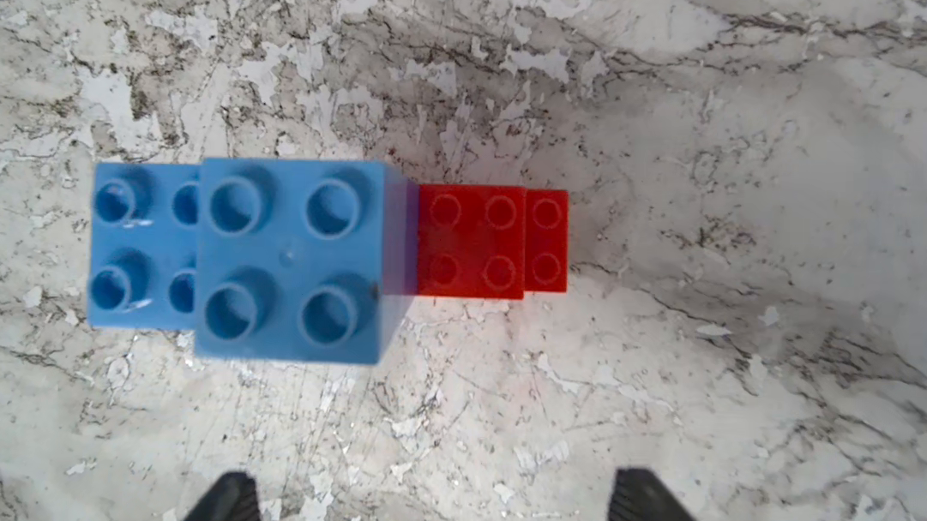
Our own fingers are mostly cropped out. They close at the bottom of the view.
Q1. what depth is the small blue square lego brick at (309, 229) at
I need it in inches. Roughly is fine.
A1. 4 inches

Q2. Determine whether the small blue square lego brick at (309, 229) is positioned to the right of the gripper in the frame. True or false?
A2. false

